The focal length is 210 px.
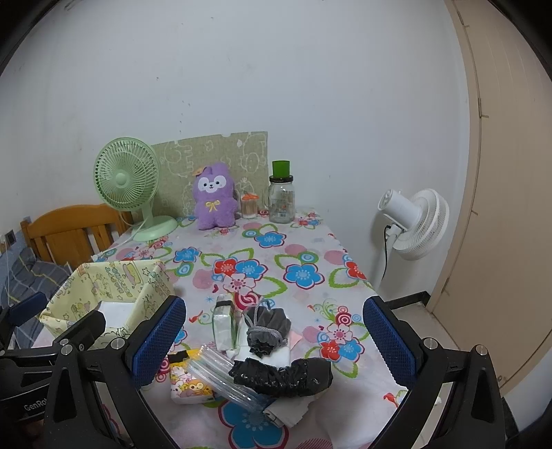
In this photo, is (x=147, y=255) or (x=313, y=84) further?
(x=313, y=84)

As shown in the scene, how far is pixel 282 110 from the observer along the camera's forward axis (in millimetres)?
634

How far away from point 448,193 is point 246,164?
1029mm

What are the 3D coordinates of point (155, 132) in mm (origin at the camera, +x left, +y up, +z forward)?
(423, 371, 607)

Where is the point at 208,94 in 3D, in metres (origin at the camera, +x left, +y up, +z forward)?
(0.221, 0.481, 0.577)

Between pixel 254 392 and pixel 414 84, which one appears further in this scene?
pixel 414 84

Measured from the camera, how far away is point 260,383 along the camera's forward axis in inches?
7.24

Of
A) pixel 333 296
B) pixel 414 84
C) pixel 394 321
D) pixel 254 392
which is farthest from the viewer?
pixel 414 84

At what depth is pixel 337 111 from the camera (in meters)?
0.647

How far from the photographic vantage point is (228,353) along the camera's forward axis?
0.241 meters

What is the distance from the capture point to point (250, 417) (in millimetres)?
175

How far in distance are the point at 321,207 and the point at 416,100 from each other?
670 millimetres

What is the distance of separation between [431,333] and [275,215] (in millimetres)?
1216

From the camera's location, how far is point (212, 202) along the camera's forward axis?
61.9 cm

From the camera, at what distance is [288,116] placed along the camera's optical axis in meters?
0.645

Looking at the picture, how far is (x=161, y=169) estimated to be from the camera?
0.671 m

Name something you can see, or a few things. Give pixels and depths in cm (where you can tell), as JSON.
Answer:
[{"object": "floral tablecloth", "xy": [300, 256], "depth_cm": 48.8}, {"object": "black crinkled roll", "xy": [283, 375], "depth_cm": 19.3}, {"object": "cartoon tissue pack", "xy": [190, 387], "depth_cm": 18.6}, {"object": "grey drawstring pouch", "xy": [267, 328], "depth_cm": 23.3}, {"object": "clear plastic sleeve", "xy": [221, 375]}]

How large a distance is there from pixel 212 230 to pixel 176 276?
231 mm
